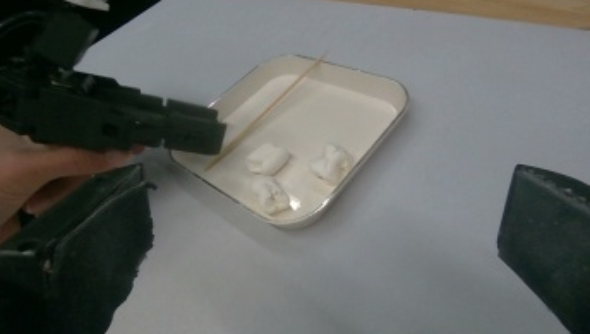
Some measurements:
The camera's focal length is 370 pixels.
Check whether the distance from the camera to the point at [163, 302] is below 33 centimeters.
Yes
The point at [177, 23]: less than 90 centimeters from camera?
Yes
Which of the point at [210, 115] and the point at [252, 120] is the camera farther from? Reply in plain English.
The point at [252, 120], I'd say.
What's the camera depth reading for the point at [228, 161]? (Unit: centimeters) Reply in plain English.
Close to 29.3 centimeters.
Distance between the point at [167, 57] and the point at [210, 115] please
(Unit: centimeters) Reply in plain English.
Around 22.0 centimeters.
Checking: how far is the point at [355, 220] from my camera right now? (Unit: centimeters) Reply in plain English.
About 23.4 centimeters from the camera.
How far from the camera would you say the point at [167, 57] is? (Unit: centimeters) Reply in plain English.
Somewhere near 44.5 centimeters.
